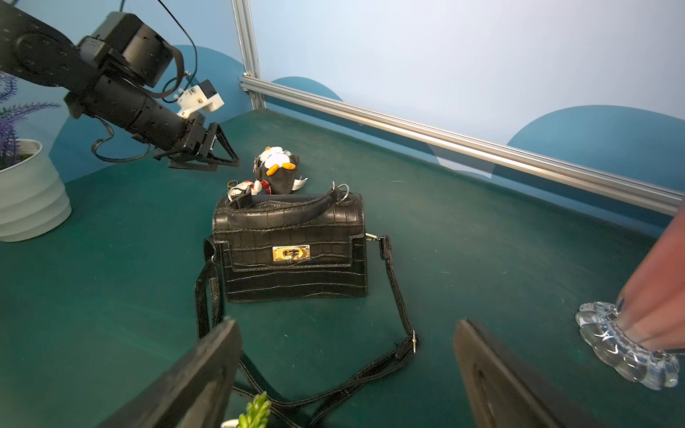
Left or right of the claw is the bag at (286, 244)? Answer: Left
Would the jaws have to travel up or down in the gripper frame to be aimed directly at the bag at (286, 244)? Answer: Down
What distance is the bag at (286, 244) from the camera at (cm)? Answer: About 29.2 centimeters
